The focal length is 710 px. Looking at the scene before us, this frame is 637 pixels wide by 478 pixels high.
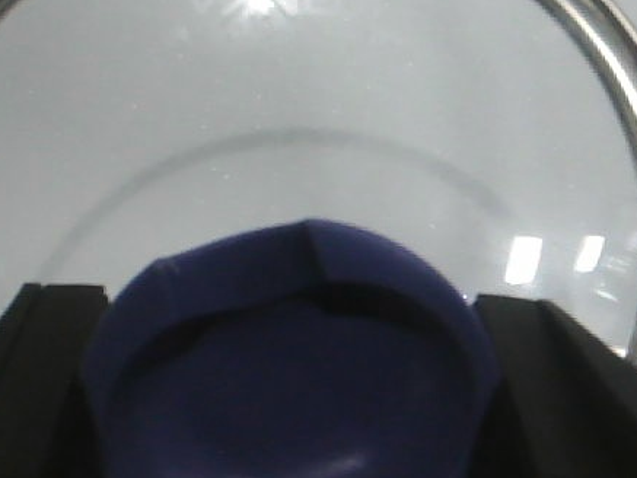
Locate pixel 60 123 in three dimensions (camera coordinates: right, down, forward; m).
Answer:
(-0.079, -0.035, 0.215)

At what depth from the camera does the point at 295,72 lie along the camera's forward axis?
21.2 centimetres

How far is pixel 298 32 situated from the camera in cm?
21.1

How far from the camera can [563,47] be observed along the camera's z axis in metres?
0.211

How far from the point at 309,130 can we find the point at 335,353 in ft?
0.442

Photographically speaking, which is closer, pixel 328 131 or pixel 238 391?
pixel 238 391

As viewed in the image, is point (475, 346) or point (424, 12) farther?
point (424, 12)

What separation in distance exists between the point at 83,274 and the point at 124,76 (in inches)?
2.45

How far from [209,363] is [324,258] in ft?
0.061

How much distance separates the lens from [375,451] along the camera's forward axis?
0.088 metres

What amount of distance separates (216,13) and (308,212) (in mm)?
66

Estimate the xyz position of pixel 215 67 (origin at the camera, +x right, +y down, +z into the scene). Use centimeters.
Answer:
(-3.1, -5.2, 21.2)

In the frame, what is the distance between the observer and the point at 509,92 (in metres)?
0.213

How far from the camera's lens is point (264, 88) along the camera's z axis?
0.213 m

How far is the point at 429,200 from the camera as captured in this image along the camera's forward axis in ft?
0.711

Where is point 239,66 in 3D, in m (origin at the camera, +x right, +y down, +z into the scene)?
(-0.024, -0.052, 0.212)

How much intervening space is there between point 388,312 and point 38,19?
0.174m

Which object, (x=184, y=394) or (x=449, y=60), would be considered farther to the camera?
(x=449, y=60)

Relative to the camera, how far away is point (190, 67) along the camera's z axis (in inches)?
8.36

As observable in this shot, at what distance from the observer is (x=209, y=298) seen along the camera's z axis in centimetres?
8.5
